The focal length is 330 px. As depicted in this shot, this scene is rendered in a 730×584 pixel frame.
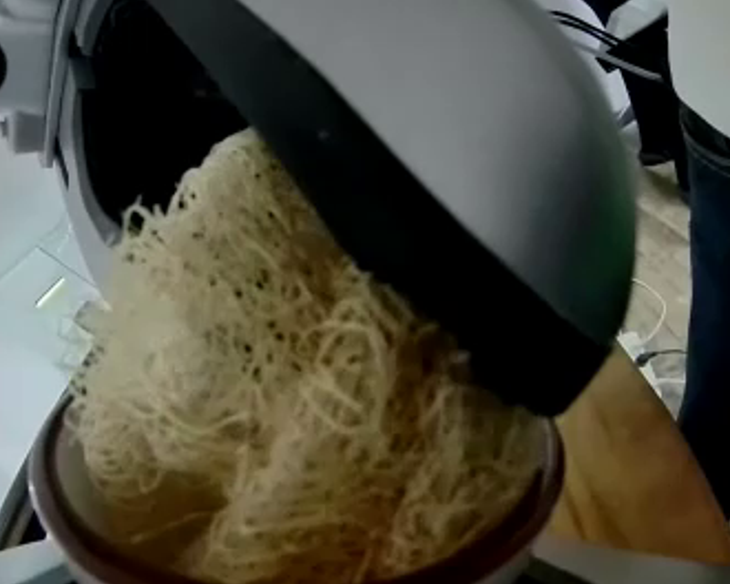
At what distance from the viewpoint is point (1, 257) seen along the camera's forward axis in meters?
2.165

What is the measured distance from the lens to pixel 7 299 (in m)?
2.151

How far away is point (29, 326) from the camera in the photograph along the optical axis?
2263 millimetres

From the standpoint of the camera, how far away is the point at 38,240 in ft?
9.387
